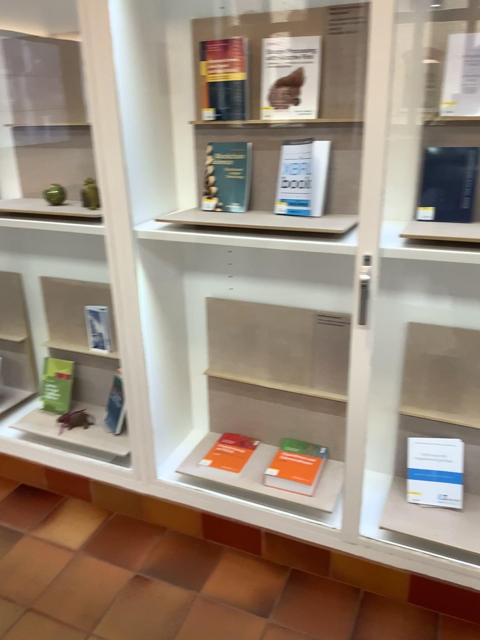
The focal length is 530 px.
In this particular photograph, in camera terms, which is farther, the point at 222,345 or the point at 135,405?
the point at 222,345

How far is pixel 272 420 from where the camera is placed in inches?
83.3

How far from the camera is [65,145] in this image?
2.03 meters

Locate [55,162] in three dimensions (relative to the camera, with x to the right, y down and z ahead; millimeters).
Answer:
(-710, -581, 2051)

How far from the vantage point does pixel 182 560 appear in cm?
189

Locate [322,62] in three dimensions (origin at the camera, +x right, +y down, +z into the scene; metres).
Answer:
(0.25, -0.75, 1.60)

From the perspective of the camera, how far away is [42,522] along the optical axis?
2.08 meters

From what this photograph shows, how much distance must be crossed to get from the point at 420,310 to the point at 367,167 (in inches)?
22.5

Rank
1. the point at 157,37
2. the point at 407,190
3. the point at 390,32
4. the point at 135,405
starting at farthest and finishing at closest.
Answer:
1. the point at 135,405
2. the point at 157,37
3. the point at 407,190
4. the point at 390,32

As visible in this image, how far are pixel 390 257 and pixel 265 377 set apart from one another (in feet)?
2.25

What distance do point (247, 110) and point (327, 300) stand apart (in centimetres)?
69

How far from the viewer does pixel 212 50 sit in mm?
1706

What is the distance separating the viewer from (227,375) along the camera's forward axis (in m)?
2.12

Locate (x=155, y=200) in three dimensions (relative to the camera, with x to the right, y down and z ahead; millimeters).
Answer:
(-284, -383, 1799)

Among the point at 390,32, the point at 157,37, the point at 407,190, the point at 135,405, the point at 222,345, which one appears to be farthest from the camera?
the point at 222,345

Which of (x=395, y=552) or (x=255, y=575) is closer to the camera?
(x=395, y=552)

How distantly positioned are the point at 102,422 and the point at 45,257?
763 mm

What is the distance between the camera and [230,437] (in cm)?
220

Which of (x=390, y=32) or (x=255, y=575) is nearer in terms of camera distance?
(x=390, y=32)

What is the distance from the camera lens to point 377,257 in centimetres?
167

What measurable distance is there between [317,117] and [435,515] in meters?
1.35

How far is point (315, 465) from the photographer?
1.88 meters

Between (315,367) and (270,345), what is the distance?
19cm
